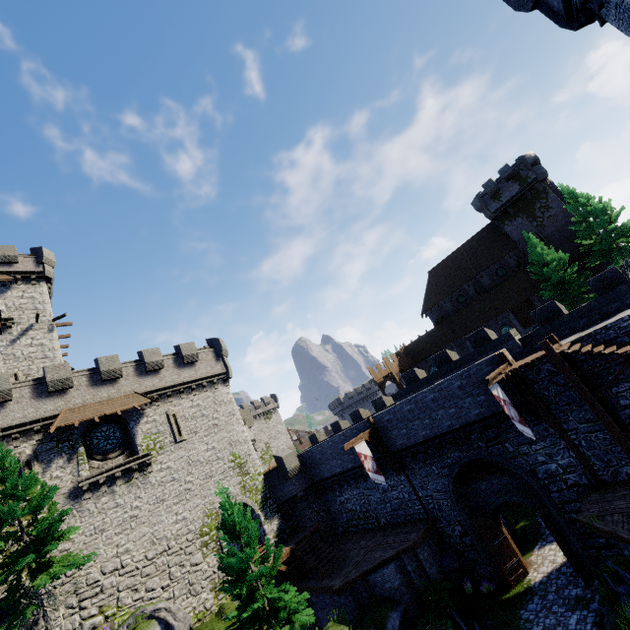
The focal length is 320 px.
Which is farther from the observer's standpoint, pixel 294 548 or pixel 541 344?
pixel 294 548

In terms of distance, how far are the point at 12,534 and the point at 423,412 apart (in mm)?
21510

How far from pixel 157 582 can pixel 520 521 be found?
24.4m

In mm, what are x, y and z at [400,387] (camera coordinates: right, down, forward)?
(11074, 9410, 40969)

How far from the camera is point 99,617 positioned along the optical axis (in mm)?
16422

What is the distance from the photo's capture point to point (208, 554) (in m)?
21.2

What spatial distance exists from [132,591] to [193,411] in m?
11.1

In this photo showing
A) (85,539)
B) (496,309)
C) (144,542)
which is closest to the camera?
(85,539)

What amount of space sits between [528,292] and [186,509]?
1559 inches

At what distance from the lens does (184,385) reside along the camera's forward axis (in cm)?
2636

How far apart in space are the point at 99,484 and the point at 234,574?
1088cm

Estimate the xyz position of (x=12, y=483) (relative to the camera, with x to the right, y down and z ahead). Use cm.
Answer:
(-1430, 798, 1488)

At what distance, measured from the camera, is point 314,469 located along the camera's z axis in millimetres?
26750

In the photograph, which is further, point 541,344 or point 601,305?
point 601,305

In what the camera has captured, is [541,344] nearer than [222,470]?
Yes

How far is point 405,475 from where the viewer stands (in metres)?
21.2

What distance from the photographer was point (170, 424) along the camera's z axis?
24.2 metres

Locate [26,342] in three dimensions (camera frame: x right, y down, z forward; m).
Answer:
(-24.32, 2.28, 26.52)

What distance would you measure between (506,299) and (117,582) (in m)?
43.2

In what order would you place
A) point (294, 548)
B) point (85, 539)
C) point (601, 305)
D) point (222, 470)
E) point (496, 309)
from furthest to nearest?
point (496, 309) → point (222, 470) → point (294, 548) → point (85, 539) → point (601, 305)

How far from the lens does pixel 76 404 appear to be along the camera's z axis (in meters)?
21.3

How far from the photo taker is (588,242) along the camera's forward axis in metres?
31.2

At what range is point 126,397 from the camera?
23.1m
